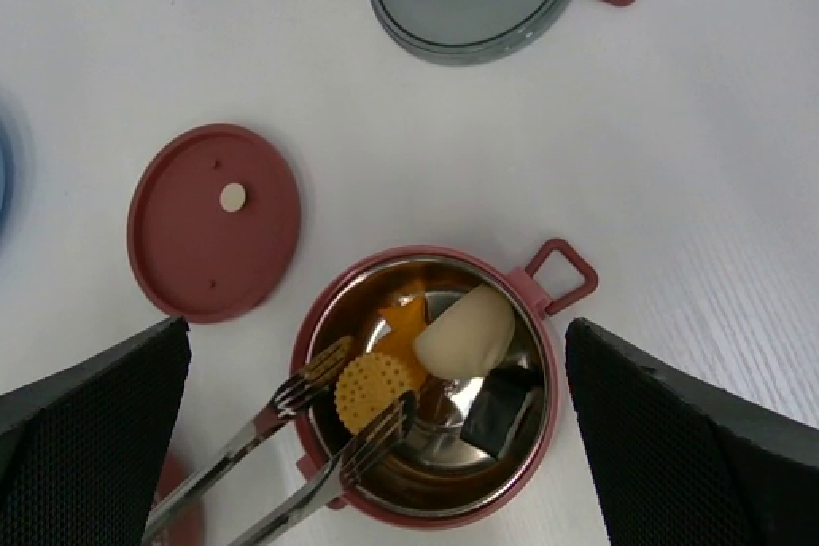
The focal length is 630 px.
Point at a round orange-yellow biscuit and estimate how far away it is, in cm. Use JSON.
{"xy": [376, 378], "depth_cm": 34.0}
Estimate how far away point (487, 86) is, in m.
0.403
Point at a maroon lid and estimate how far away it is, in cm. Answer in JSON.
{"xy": [205, 260], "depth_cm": 45.2}
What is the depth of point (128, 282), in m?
0.476
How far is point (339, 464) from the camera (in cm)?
29.1
